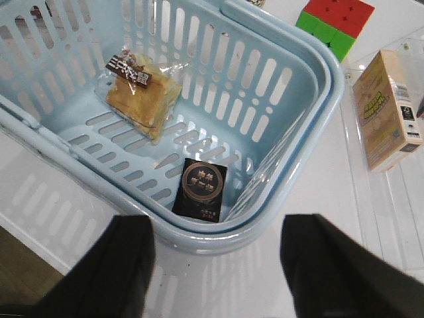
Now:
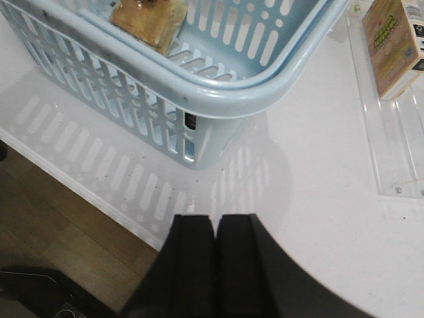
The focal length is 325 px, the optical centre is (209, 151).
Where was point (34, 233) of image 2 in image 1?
[29, 269]
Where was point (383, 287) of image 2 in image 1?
out of view
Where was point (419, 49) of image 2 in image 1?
[406, 133]
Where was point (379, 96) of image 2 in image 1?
[369, 168]
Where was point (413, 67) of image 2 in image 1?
[401, 149]
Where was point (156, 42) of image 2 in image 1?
[150, 123]
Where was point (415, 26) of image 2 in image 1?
[402, 107]
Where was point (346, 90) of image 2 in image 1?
[336, 161]
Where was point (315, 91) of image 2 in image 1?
[306, 162]
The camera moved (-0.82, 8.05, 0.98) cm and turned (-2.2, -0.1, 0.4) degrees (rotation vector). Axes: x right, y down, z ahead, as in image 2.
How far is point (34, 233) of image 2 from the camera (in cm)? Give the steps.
In image 1: (29, 269)
Lens distortion: small
With the camera's turn undone = (29, 269) rotated by (2.2, 0.1, -0.4) degrees = (33, 256)
Disparity in y = 256 − 233 = 23 px
Pixels from centre = 256 − 151 = 105 px
Depth = (focal length × move down − pixels from centre × move ahead) ÷ disparity = (325 × 8.05 − 105 × 0.98) ÷ 23 = (2616.25 − 102.9) ÷ 23 = 2513.35 ÷ 23 = 109.3 cm
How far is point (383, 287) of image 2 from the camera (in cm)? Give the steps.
In image 1: out of view, so can't triangulate
Depth by eye ≈ 34.0 cm
